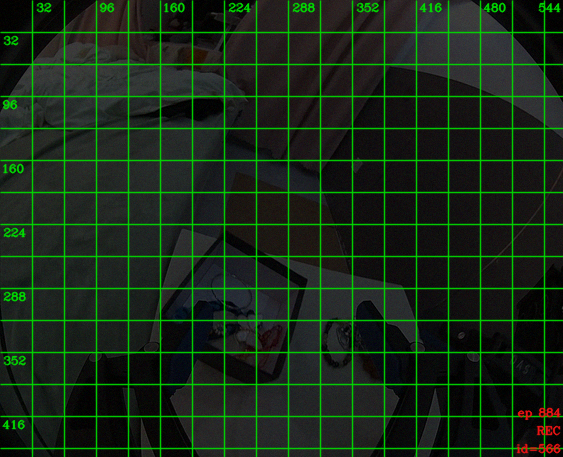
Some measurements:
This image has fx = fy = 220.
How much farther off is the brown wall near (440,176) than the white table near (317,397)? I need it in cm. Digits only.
49.3
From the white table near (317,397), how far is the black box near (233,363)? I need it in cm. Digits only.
11.9
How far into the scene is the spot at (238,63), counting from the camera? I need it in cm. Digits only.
95.7
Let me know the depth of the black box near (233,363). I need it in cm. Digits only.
14.2
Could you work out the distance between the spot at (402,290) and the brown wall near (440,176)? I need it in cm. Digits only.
61.6
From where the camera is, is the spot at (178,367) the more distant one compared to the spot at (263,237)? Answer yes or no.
No.
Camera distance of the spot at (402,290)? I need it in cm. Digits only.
39.9
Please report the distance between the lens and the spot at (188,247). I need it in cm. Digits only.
24.7
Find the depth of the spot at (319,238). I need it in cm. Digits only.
116.6
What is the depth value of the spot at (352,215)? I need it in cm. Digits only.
119.3
